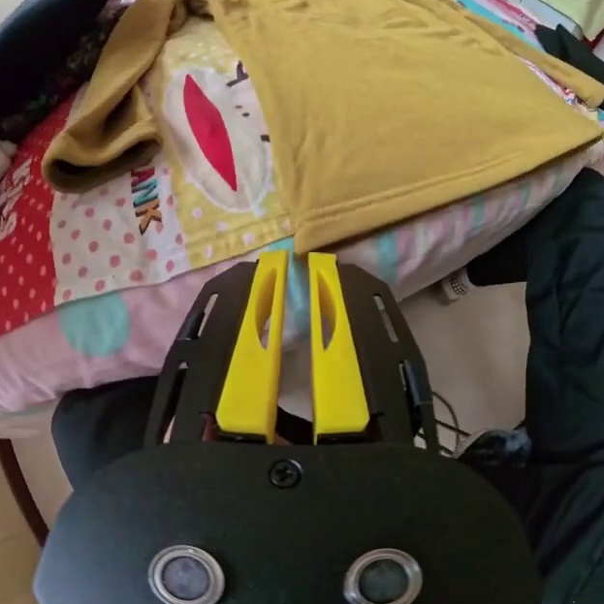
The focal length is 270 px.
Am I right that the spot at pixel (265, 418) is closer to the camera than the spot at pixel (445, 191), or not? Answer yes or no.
Yes
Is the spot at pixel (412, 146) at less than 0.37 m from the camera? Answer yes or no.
Yes
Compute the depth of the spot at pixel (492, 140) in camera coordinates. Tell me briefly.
0.202 m.
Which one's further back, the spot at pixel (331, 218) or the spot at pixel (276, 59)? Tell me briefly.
The spot at pixel (276, 59), by depth.
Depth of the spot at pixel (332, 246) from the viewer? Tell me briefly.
Somewhere near 0.191 m.
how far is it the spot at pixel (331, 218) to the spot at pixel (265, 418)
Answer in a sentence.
The distance is about 0.147 m.
